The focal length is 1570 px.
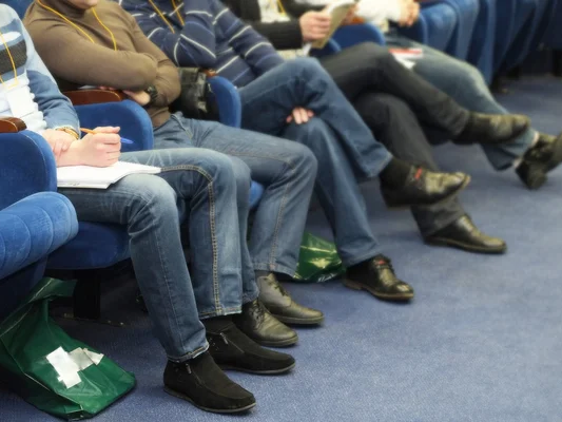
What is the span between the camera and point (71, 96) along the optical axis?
13.5 feet

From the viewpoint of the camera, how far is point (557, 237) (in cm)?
577

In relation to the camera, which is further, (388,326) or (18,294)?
(388,326)

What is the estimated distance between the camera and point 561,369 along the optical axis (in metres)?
3.97

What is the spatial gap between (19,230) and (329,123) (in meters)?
1.99

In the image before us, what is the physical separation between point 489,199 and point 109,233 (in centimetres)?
334

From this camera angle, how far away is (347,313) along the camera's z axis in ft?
14.9

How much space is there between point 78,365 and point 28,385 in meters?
0.13

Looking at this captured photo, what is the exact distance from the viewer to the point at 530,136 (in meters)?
6.36

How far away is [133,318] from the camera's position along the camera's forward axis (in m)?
4.35

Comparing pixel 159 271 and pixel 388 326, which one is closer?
pixel 159 271

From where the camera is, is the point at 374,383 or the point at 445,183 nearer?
the point at 374,383

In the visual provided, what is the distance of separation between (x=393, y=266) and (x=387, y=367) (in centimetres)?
130

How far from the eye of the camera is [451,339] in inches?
168

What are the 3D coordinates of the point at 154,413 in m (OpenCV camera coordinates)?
(-0.28, 0.44, 3.42)

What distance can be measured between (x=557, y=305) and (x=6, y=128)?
80.5 inches

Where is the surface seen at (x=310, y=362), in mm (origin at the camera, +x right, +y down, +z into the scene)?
(74, 380, 3940)

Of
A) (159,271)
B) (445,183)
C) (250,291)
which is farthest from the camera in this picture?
(445,183)

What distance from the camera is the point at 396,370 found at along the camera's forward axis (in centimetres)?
391

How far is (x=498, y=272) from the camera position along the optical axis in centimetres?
516

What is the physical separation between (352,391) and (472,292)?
4.14 feet

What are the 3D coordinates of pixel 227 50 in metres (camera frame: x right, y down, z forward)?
(-0.17, -0.52, 5.10)

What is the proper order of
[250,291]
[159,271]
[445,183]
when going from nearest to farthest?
[159,271] < [250,291] < [445,183]
